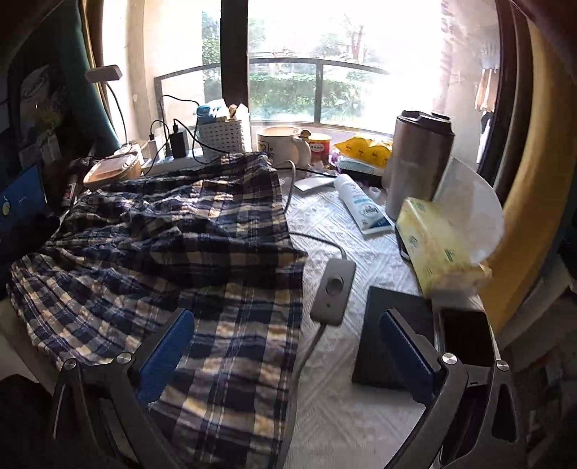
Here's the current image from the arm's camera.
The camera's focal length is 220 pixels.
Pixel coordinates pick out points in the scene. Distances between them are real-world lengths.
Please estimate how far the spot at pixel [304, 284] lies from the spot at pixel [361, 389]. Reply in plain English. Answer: Somewhere around 11.8 cm.
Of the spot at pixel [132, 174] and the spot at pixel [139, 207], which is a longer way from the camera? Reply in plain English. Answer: The spot at pixel [132, 174] sits farther back.
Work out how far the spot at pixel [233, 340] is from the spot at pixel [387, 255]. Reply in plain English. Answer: Roughly 19.8 cm in a straight line.
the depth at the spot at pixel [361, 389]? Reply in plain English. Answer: Roughly 14.4 cm from the viewpoint.
